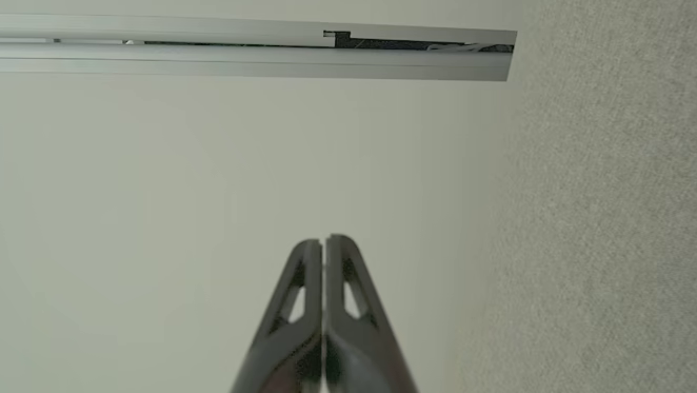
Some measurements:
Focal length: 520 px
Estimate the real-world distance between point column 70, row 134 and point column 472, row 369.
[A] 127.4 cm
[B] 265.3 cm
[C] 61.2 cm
[C] 61.2 cm
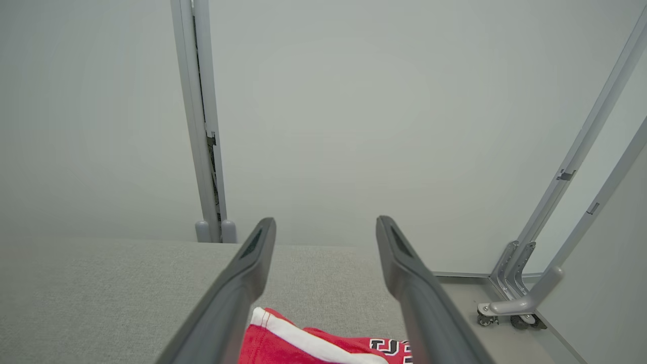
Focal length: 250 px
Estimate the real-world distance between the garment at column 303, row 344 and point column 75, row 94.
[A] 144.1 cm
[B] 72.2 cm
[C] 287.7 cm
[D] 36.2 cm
[B] 72.2 cm
